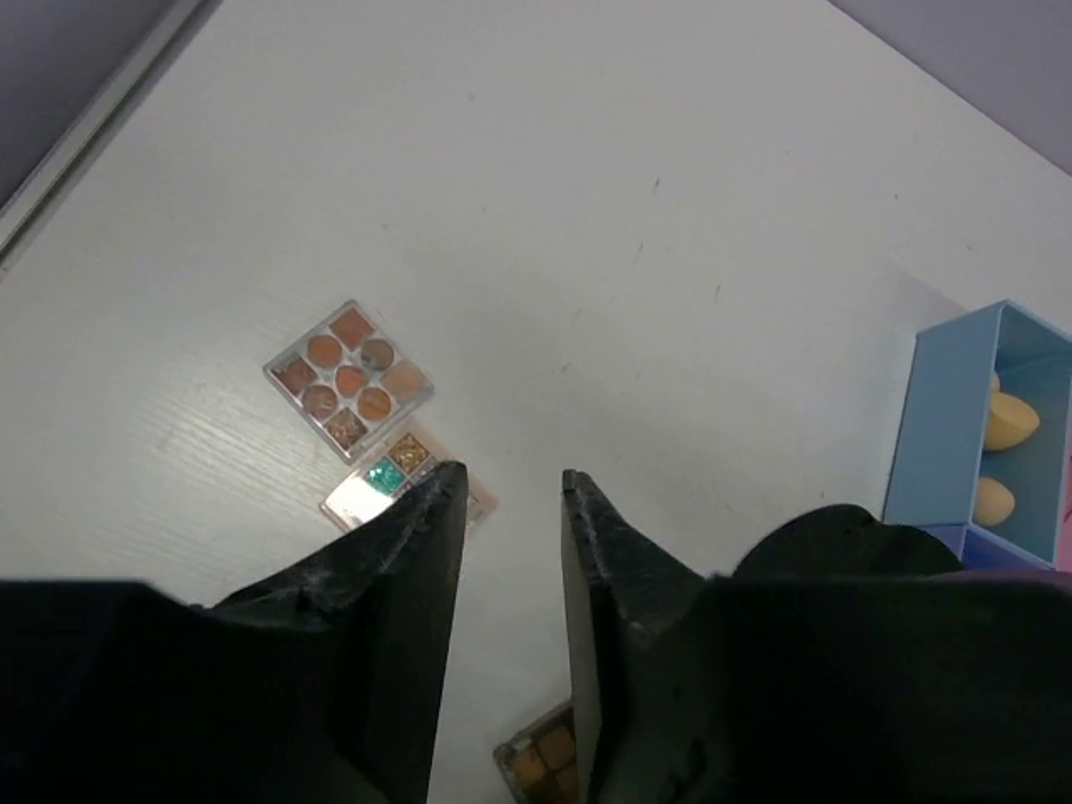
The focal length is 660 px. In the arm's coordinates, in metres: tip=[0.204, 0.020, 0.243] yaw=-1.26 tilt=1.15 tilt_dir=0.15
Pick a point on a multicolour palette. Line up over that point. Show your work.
Multicolour palette: pixel (538, 761)
Spot straight below the gripper: (390, 534)
Gap right in the picture ~ 0.087 m
Gap up in the picture ~ -0.121 m
Picture right, in the arm's axes = (cos(yaw), sin(yaw)) = (cos(-1.26), sin(-1.26)) = (0.306, -0.952)
Picture up, in the arm's axes = (-sin(yaw), cos(yaw)) = (0.952, 0.306)
Move = gap right * picture right + gap up * picture up = 0.087 * (0.306, -0.952) + (-0.121) * (0.952, 0.306) = (-0.089, -0.120) m
Target = tip + move = (0.204, 0.020) + (-0.089, -0.120) = (0.115, -0.100) m
Length of the move = sqrt((-0.089)**2 + (-0.120)**2) = 0.149 m
Lined up before the move (within 0.02 m)? 0.149 >= 0.02, so no
